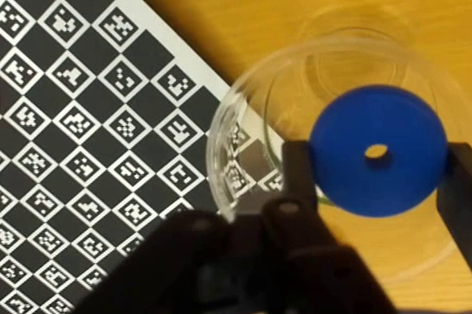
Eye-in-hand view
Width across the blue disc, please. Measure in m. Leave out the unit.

0.037

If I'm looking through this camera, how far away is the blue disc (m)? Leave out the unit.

0.166

